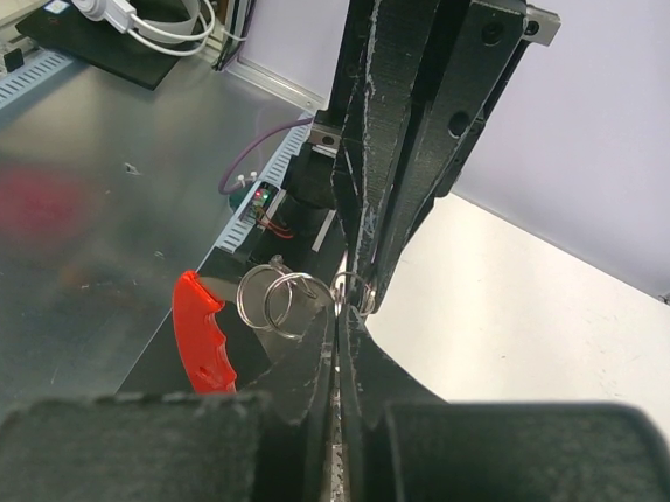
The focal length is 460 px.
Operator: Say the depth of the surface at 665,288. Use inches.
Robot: 37.9 in
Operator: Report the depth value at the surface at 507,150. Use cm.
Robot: 84.4 cm
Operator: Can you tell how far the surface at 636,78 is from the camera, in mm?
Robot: 696 mm
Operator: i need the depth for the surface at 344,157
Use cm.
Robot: 22.2 cm
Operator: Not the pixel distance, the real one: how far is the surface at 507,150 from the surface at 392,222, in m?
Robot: 0.746 m
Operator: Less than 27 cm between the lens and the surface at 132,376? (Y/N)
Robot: N
